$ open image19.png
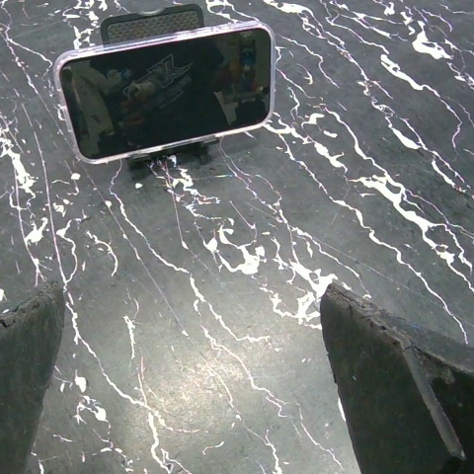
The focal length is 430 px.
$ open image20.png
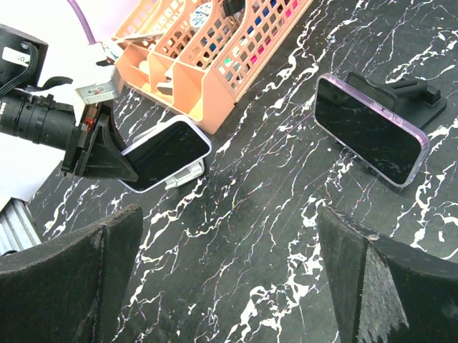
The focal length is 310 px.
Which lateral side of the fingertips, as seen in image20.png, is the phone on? right
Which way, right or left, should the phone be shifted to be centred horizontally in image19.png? right
